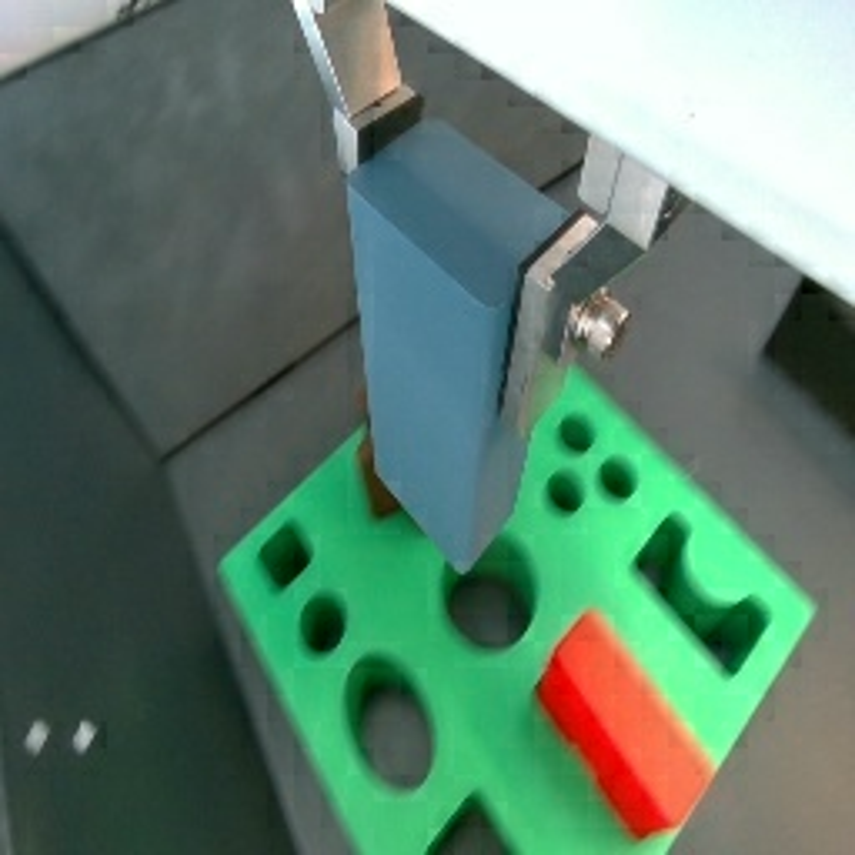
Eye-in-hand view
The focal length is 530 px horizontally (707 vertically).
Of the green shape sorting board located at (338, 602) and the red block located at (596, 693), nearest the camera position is the red block.
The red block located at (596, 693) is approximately 4.2 centimetres in width.
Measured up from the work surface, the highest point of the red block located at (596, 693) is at 10.1 centimetres.
